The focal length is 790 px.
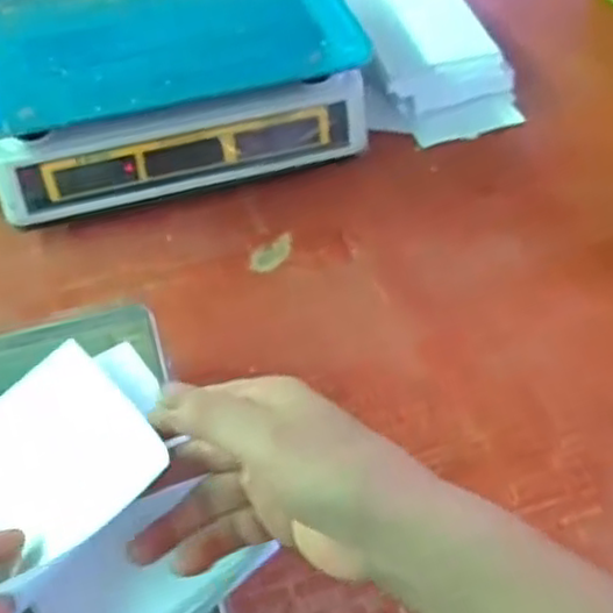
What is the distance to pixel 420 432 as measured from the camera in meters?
0.554

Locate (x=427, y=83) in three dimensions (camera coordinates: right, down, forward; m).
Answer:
(0.110, -0.204, 0.731)

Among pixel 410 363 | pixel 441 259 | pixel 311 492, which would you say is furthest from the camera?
pixel 441 259

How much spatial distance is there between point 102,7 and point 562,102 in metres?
0.445

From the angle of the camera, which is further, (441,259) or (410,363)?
(441,259)

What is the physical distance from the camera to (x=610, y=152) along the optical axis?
72.6cm

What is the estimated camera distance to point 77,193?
644 millimetres

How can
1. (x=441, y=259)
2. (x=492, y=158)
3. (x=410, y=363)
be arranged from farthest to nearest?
(x=492, y=158), (x=441, y=259), (x=410, y=363)

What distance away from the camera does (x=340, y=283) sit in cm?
63.4

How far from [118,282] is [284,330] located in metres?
0.149

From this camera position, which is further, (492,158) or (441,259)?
(492,158)

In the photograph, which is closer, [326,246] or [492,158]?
[326,246]

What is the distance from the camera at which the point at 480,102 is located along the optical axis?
739 millimetres

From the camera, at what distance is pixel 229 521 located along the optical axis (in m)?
0.362

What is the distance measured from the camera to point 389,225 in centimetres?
67.3

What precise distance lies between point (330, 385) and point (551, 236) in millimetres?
233

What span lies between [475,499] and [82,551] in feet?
0.646

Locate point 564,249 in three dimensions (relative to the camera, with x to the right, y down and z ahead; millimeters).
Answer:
(211, -46, 653)

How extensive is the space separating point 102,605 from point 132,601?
0.014m

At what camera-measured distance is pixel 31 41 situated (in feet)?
2.205

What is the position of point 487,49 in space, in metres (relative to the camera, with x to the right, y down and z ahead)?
(0.170, -0.241, 0.753)

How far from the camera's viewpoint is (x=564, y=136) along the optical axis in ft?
2.453

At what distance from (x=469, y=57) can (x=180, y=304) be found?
358mm
